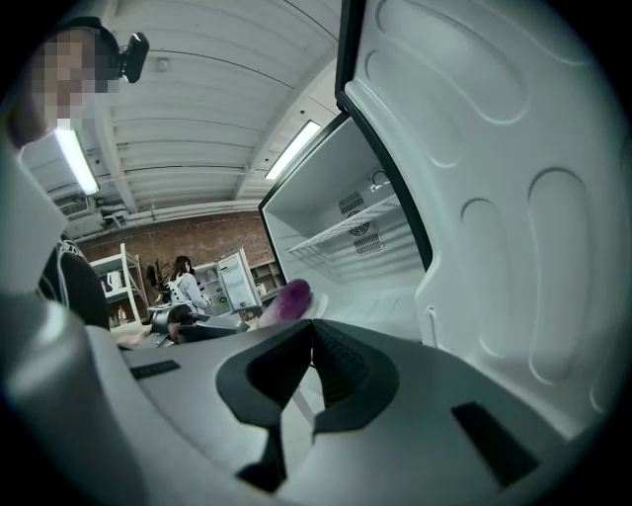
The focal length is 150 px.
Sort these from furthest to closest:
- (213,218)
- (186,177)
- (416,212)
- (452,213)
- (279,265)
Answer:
(213,218) > (186,177) > (279,265) > (416,212) > (452,213)

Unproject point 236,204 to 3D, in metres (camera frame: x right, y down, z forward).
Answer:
(-1.531, -0.883, 2.644)

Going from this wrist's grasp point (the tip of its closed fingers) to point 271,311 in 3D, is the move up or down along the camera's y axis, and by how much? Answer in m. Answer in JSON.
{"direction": "down", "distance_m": 0.030}

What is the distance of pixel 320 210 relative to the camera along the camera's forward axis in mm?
571

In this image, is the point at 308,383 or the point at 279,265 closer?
the point at 308,383

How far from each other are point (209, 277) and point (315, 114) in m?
2.98

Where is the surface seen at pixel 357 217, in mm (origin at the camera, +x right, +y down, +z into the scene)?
(92, -68, 309)

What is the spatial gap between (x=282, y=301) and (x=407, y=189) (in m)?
0.21

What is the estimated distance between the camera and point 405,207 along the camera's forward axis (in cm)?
15.0

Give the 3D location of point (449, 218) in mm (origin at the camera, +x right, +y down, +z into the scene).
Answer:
(114, -26, 100)

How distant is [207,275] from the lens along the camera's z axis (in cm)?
210.4

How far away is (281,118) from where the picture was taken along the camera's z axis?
4.716ft

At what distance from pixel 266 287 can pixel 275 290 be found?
0.23 metres

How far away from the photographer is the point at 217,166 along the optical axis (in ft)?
6.50

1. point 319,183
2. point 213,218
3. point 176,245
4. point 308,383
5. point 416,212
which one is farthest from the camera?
point 213,218

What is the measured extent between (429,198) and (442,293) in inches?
3.45

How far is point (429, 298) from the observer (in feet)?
0.38

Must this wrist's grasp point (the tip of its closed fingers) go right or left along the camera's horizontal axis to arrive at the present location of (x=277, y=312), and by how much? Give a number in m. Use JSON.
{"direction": "left", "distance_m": 0.042}

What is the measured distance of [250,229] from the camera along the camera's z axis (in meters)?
3.11

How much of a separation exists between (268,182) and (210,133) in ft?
5.33

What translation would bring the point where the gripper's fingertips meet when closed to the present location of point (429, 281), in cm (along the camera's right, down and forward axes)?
(11.2, -2.4, 1.0)

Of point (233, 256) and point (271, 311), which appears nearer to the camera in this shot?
point (271, 311)

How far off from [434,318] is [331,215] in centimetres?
47.8

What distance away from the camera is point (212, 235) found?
254.2cm

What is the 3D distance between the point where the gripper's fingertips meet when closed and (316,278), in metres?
0.43

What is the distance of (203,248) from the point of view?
2.38 metres

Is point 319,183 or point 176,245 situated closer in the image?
point 319,183
